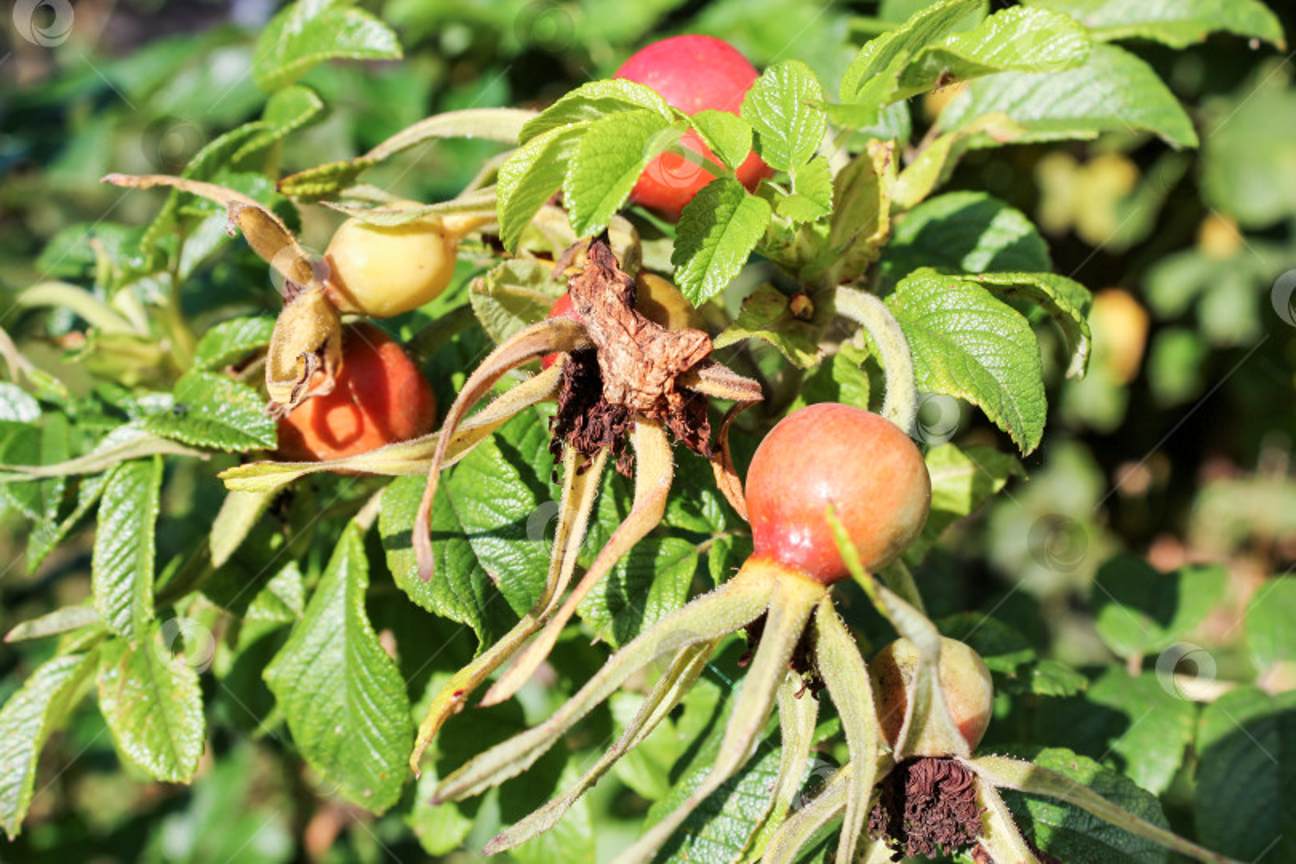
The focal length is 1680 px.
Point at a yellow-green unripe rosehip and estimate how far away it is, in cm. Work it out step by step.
Location: (392, 263)
Edges: (328, 285), (482, 221)
Size in pixels = √((482 - 328)² + (285 - 221)²) = 167 px
Real size ≈ 2.0 cm
Distance from the camera = focal length × real size / size in pixels = 1680 × 2.0 / 167 = 20.1 cm
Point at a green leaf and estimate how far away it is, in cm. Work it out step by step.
Location: (346, 687)
Edges: (343, 533), (365, 808)
Size in pixels = √((365 - 343)² + (808 - 533)²) = 276 px
Real size ≈ 3.7 cm
Distance from the camera = focal length × real size / size in pixels = 1680 × 3.7 / 276 = 22.5 cm
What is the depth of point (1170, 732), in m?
0.26
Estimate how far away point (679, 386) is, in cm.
18.2
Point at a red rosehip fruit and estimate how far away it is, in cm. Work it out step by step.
Location: (690, 93)
Edges: (677, 218), (698, 36)
Size in pixels = √((698 - 677)² + (218 - 36)²) = 183 px
Real size ≈ 2.3 cm
Distance from the camera = focal length × real size / size in pixels = 1680 × 2.3 / 183 = 21.1 cm
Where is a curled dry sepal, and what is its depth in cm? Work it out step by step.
Location: (588, 429)
Edges: (415, 770), (645, 319)
Size in pixels = √((645 - 415)² + (770 - 319)²) = 506 px
Real size ≈ 5.5 cm
Distance from the camera = focal length × real size / size in pixels = 1680 × 5.5 / 506 = 18.3 cm
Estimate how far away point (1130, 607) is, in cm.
29.3
